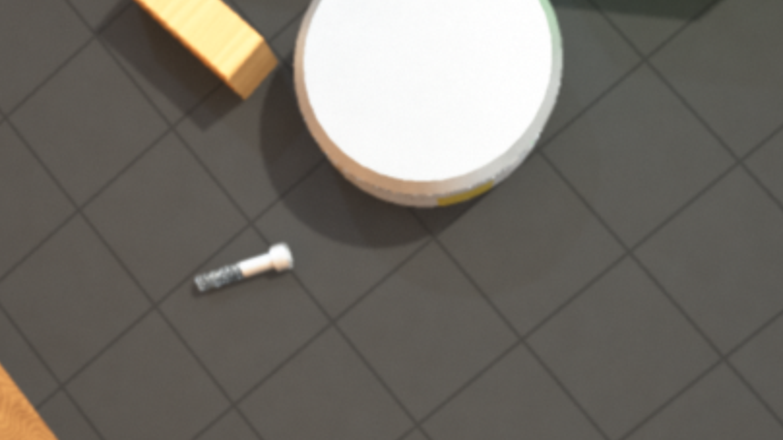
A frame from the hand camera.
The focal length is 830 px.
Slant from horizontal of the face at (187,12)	0°
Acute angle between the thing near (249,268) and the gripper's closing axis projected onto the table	16°
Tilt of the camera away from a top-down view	8°
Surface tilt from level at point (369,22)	0°
